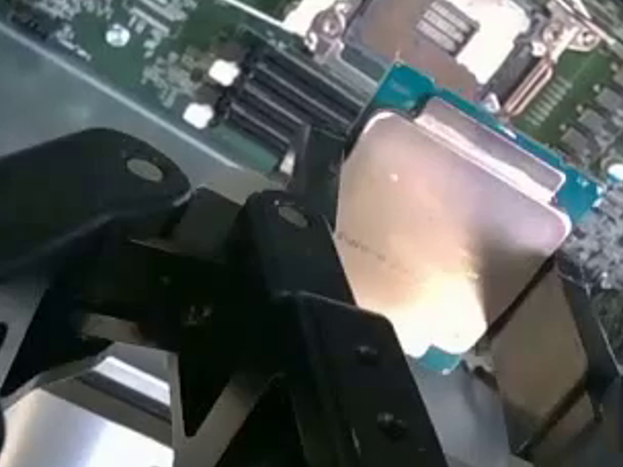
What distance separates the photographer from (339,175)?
0.445ft

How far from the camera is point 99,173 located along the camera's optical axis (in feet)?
0.338

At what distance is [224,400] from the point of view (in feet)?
0.320

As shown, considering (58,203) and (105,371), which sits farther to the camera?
(105,371)

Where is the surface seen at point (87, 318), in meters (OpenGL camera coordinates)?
(-0.027, -0.010, -0.102)

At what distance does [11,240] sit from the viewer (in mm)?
86

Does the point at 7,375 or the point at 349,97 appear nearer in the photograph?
the point at 7,375

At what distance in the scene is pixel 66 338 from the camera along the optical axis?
10.0 cm

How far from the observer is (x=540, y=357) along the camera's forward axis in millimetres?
136

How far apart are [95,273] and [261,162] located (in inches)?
9.50

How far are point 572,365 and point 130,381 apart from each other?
0.122 meters

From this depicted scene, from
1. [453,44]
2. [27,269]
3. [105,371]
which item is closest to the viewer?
[27,269]

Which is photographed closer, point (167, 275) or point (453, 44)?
point (167, 275)

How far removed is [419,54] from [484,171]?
0.181 m

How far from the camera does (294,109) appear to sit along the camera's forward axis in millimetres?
323

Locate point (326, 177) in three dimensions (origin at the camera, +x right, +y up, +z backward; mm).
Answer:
(3, 9, -134)

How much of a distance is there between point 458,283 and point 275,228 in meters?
0.052

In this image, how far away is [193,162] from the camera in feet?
1.052

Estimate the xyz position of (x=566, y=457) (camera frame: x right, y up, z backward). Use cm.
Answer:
(3.7, -3.3, -11.4)

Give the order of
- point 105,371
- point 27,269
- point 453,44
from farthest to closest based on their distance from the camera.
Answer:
point 453,44
point 105,371
point 27,269

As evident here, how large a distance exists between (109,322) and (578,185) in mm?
82

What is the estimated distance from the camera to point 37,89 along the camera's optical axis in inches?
11.99

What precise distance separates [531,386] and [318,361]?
0.212ft
